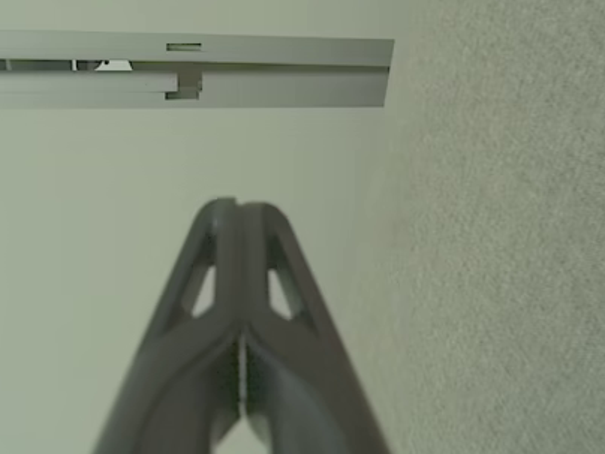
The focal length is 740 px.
> Is pixel (77, 45) more in the foreground than pixel (470, 131)?
no
> Now determine: pixel (288, 162) or pixel (571, 128), which is farther from the camera?
pixel (288, 162)
> What distance separates pixel (20, 173) from pixel (571, 128) in centimetres? Leave out the unit.
55.4
> Depth to pixel (20, 173), please. Report lengths in centimetres. Leave out the unit.
66.9
